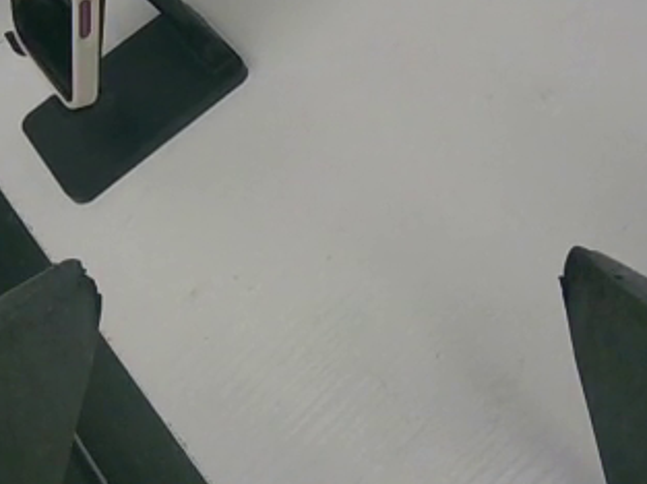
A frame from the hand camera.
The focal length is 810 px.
The surface at x=288, y=73 — depth? Measure in cm. Answer: 41.8
Need depth of the surface at x=323, y=164 from the camera. Measure in cm. Answer: 39.0
Depth of the surface at x=495, y=85 from the viewer? Measure in cm. Answer: 38.5
Tell me how far into the scene the surface at x=555, y=118 sits, measured from the camera. Measure in cm. Answer: 36.9
I want to know how far the surface at x=555, y=118 is from the surface at x=65, y=282. Measure in cm. Answer: 28.6
Estimate the camera's range to the surface at x=65, y=282. Measure in cm. Answer: 13.5
Estimate depth: the surface at x=302, y=389. Measure in cm. Answer: 34.6
